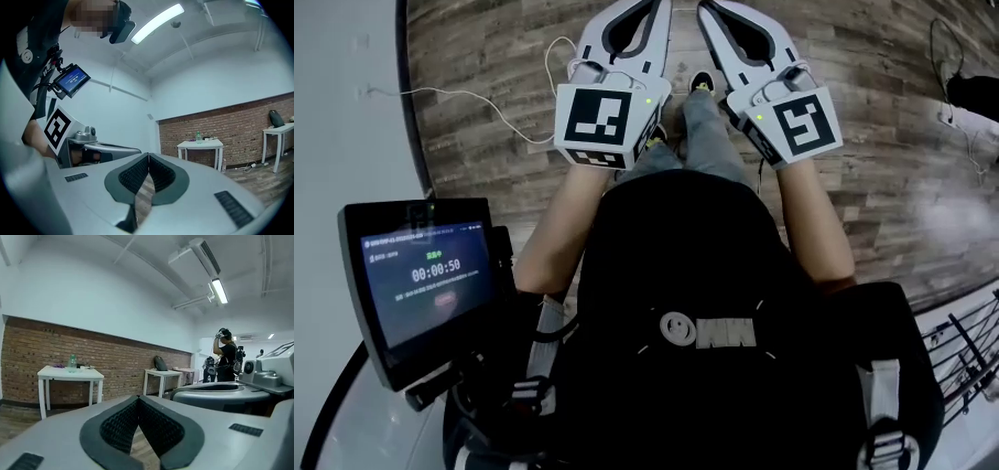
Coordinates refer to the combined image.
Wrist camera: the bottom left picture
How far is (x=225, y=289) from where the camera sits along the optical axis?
2654 millimetres

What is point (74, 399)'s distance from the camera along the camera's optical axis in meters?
1.506

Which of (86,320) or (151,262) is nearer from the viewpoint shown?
(86,320)

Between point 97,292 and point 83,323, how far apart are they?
671 mm

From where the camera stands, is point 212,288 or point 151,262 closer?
point 151,262

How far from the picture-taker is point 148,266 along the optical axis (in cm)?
197.6

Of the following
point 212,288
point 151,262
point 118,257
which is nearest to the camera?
point 118,257

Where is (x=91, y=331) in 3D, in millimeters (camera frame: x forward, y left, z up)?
(1705, 1014, 384)

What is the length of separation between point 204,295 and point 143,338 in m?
2.077

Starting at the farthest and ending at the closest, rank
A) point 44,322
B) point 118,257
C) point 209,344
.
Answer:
point 209,344 → point 118,257 → point 44,322

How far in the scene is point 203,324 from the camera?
4.062 m

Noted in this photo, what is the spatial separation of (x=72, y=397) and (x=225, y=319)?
5185 mm

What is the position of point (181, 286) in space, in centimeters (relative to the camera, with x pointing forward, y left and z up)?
(268.5, -108.3, 196.6)

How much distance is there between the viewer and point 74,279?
1.277 meters

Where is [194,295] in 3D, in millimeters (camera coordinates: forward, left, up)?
(3079, -1659, 1904)

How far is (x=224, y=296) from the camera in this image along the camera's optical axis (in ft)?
7.643

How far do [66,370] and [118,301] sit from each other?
159.0 centimetres

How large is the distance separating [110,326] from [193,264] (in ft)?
6.458

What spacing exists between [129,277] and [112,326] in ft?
4.333

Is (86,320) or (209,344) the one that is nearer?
(86,320)

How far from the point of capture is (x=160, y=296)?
9.096 feet

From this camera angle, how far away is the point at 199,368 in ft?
14.073

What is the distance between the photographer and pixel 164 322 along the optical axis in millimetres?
2898
